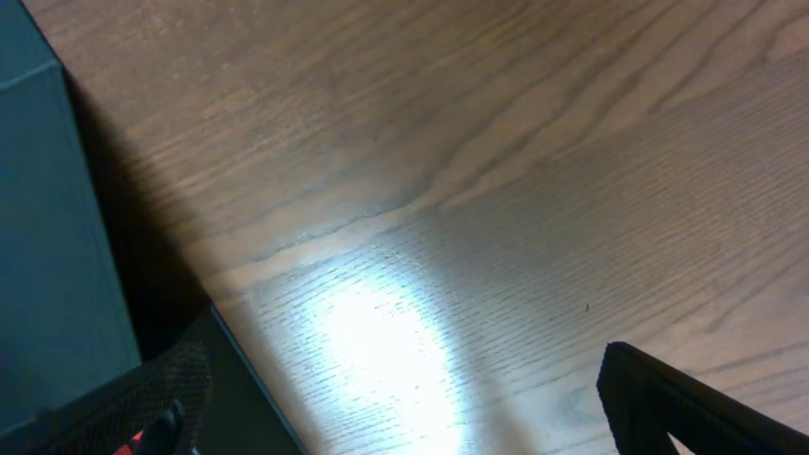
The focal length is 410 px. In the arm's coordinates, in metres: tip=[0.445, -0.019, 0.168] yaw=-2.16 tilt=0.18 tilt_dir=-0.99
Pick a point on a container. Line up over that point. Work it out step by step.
Container: pixel (49, 228)
Spot straight below the gripper: (382, 208)
Error right in the image: about -0.176 m
Error up in the image: about 0.000 m
Image right, in the arm's axes = (cos(yaw), sin(yaw)) = (cos(-2.16), sin(-2.16)) = (-0.556, -0.831)
Image up, in the arm's axes = (-sin(yaw), cos(yaw)) = (0.831, -0.556)
Move = error right * image right + error up * image up = -0.176 * (-0.556, -0.831) + 0.000 * (0.831, -0.556) = (0.098, 0.146) m
New position = tip + move = (0.445, -0.019) + (0.098, 0.146) = (0.543, 0.127) m
Length of the move = sqrt(0.098^2 + 0.146^2) = 0.176 m
Already lined up (within 0.02 m)? 0.176 >= 0.02, so no
